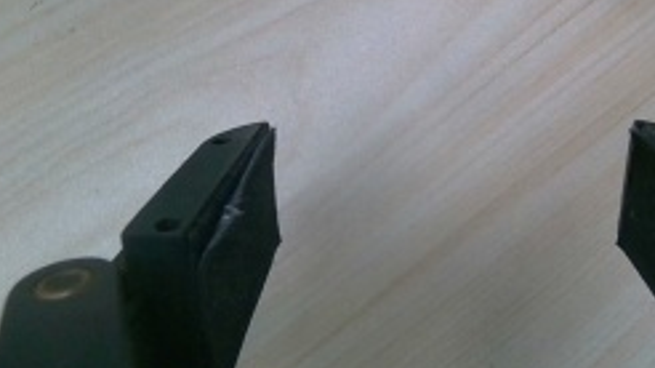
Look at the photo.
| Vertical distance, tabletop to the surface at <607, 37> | 0 cm |
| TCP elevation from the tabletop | 4 cm |
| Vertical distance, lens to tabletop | 15 cm |
